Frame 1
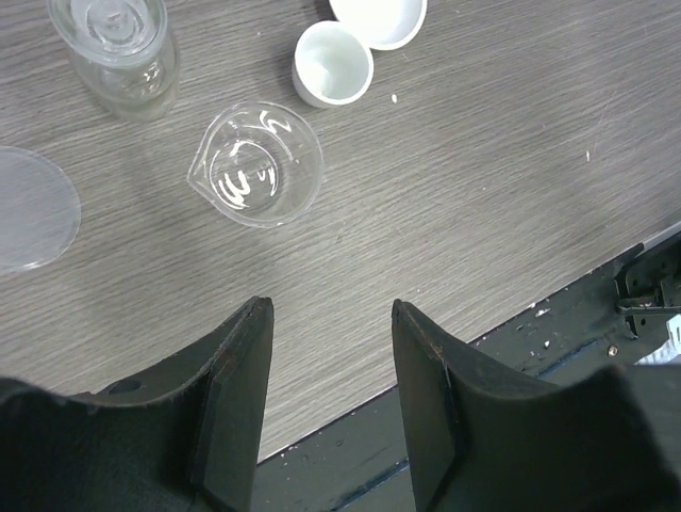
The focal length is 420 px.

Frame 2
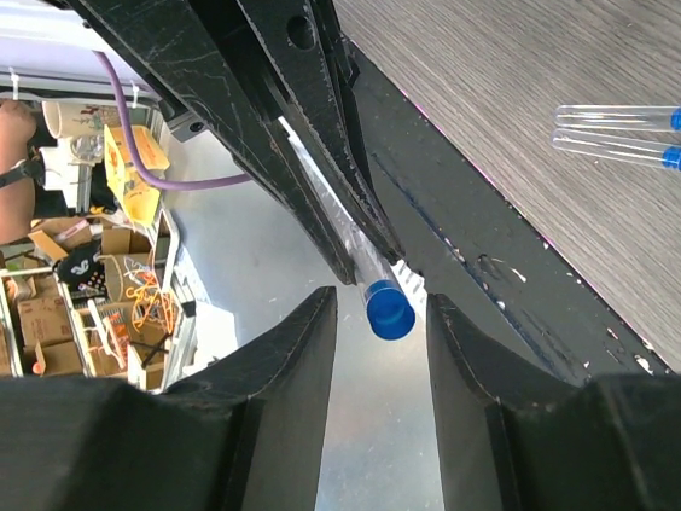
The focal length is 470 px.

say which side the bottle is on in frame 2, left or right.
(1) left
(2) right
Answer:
(2) right
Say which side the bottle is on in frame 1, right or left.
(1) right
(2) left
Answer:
(2) left
